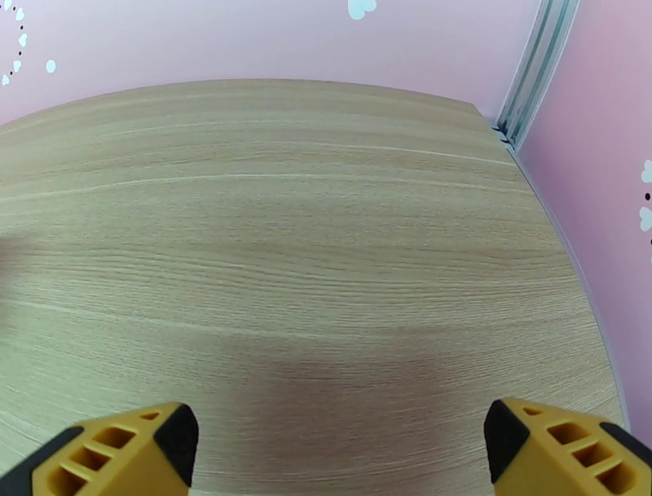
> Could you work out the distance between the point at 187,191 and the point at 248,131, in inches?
~3.6 in
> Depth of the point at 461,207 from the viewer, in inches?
~10.5 in
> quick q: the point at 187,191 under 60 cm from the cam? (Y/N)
Y
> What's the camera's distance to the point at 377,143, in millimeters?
~309 mm
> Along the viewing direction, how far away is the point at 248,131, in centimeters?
~29.7 cm
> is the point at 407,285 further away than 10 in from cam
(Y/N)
N
